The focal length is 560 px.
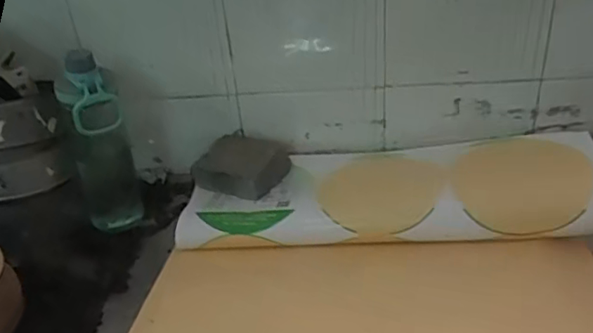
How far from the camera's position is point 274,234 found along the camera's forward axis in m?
0.659

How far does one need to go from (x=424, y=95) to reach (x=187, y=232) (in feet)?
1.166

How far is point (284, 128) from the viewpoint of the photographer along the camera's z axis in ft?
2.578

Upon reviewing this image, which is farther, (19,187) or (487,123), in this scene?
(487,123)

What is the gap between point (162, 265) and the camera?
0.657 metres

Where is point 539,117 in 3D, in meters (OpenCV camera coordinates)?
(0.333, -0.067, 0.765)

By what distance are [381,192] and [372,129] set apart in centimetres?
12.6

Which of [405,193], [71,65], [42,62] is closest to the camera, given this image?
[71,65]

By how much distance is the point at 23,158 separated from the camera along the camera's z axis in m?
0.635

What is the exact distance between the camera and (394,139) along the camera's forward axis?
0.787 meters

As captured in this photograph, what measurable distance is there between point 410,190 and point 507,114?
0.196m

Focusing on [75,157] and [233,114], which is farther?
[233,114]

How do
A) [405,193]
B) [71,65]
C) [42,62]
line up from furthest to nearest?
[42,62]
[405,193]
[71,65]

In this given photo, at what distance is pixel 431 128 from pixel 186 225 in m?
0.354

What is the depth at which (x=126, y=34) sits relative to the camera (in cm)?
72.3

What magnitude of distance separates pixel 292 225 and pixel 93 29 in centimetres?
36.1

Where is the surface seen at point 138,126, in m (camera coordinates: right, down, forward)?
(-0.232, -0.059, 0.814)

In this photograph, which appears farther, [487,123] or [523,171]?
[487,123]

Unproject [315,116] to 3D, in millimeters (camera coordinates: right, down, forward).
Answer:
(26, -68, 769)

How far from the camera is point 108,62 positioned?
0.743 m

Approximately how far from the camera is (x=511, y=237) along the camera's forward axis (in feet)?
2.066

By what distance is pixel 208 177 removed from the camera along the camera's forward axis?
72.8 centimetres

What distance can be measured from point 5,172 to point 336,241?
38.3 centimetres
